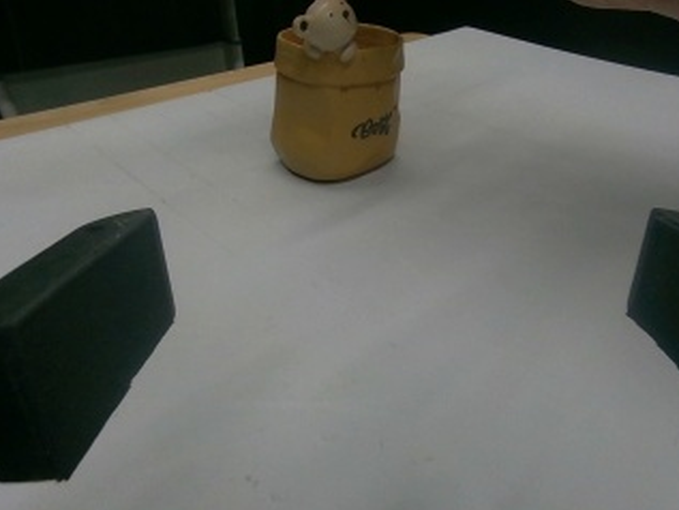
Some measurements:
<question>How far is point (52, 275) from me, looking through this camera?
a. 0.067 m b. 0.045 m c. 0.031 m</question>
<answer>a</answer>
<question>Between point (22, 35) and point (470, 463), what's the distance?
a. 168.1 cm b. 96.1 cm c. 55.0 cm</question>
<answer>a</answer>
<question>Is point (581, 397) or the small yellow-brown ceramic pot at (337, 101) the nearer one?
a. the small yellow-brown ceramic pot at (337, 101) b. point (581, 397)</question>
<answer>b</answer>
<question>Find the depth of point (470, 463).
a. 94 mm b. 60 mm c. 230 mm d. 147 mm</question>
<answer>d</answer>
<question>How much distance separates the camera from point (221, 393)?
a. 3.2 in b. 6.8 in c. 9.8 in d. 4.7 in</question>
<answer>b</answer>
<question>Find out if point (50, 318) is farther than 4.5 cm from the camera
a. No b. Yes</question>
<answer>b</answer>
